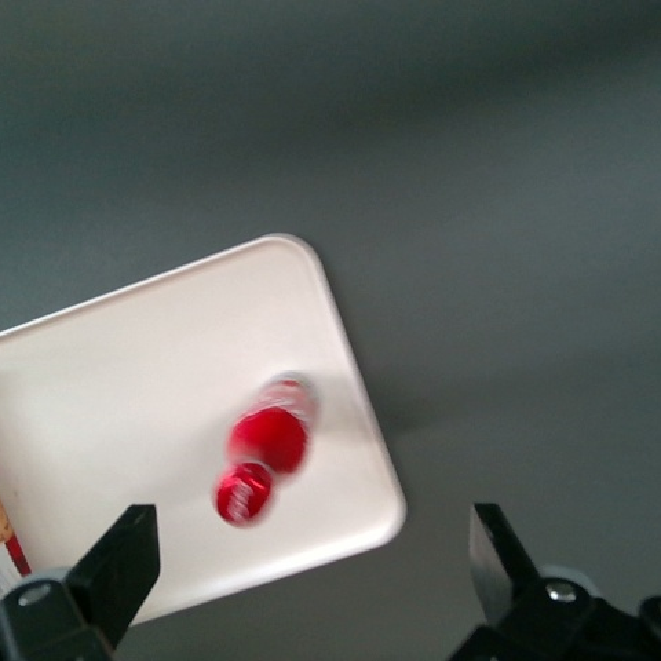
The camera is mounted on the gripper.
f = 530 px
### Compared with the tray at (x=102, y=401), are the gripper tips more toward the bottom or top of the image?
The gripper tips are closer to the bottom edge than the tray at (x=102, y=401).

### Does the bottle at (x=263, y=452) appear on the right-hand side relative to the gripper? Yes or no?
No.

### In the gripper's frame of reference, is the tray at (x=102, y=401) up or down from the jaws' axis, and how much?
The gripper should go 4.3 cm down.

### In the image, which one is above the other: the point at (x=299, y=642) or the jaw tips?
The jaw tips appear above the point at (x=299, y=642) in the image.

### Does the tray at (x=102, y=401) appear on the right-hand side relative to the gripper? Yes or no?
No.

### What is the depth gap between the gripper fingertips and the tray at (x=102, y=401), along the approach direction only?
The tray at (x=102, y=401): 28.7 cm.

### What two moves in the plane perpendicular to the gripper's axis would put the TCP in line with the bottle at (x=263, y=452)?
Go 3.5 cm left and 3.3 cm down.

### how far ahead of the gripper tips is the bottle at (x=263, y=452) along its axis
About 14.1 cm along the axis.

